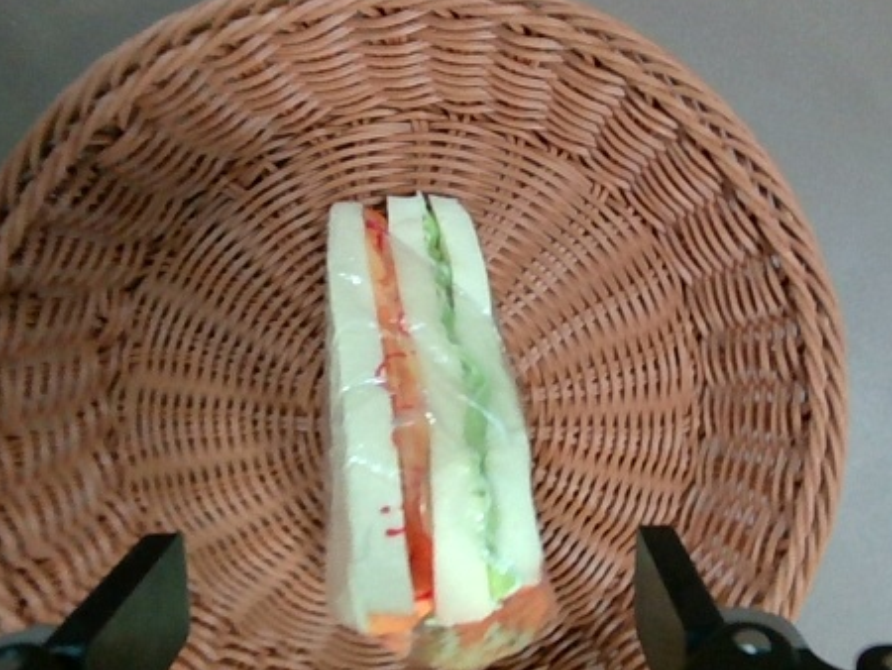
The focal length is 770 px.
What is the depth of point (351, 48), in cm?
25.0
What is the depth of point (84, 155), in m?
0.235
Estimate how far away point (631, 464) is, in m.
0.296
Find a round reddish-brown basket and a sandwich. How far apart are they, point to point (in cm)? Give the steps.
Round reddish-brown basket: at (125, 365), depth ≈ 27.8 cm
Sandwich: at (433, 556), depth ≈ 17.7 cm
Gap across the image ≈ 12.7 cm
Depth gap = 27.8 − 17.7 = 10.1 cm
Distance = √(gap across the image² + depth gap²) = √(12.7² + 10.1²) = 16.2 cm
